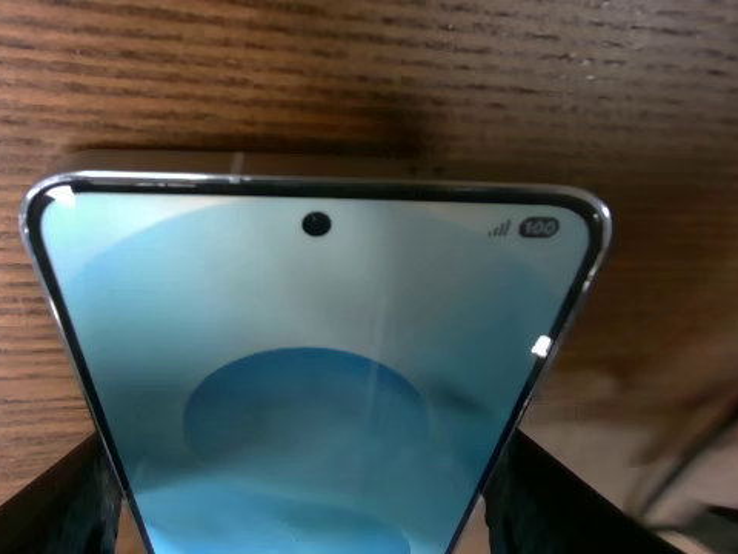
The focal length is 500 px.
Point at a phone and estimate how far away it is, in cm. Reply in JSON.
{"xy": [314, 305], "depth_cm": 6.4}
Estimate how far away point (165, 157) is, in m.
0.060
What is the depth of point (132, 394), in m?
0.073
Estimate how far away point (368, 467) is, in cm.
8.5
